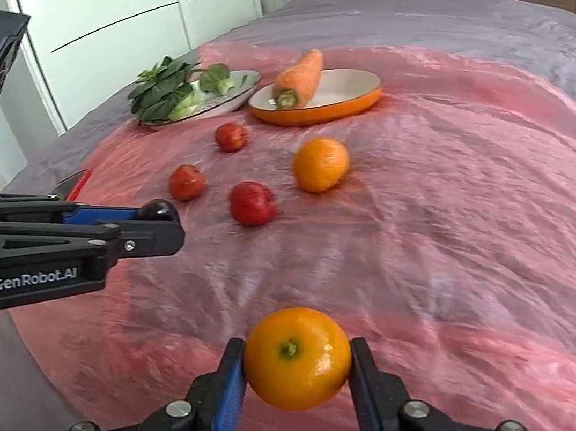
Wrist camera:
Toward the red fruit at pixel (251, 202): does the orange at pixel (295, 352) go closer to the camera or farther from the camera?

Farther

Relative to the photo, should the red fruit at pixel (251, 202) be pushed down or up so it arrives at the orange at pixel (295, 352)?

Down

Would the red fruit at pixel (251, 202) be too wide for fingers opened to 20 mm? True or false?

True

